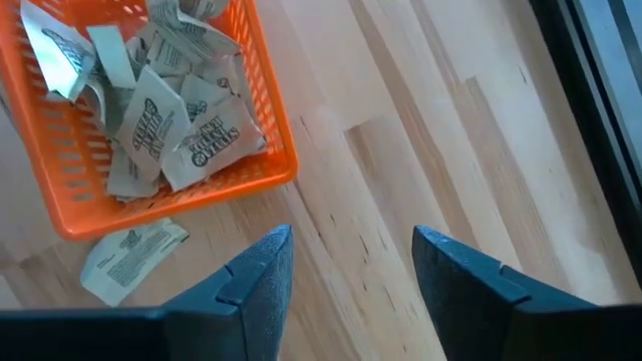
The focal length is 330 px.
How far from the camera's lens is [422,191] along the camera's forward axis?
23.9cm

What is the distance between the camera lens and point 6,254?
0.188 metres

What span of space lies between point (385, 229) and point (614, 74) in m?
0.214

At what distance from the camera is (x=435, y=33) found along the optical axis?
0.238m

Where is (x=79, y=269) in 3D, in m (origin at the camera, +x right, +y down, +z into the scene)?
(-0.150, 0.053, 0.196)

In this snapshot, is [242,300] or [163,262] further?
[163,262]

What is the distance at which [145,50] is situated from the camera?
0.614 ft

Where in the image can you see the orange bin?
[241,176]

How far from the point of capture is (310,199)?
22.3 cm

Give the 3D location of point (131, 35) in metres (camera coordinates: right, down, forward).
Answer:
(-0.117, -0.088, 0.194)

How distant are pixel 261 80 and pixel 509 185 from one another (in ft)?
0.666

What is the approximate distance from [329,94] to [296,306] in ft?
0.482

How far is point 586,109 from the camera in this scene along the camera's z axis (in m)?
0.254

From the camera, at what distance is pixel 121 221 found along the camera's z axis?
148mm

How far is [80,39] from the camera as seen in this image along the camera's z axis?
0.168 metres

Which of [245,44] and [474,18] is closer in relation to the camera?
[245,44]

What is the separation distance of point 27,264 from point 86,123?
0.304 feet

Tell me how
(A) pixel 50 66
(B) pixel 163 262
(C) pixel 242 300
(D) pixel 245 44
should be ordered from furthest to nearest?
1. (B) pixel 163 262
2. (D) pixel 245 44
3. (A) pixel 50 66
4. (C) pixel 242 300
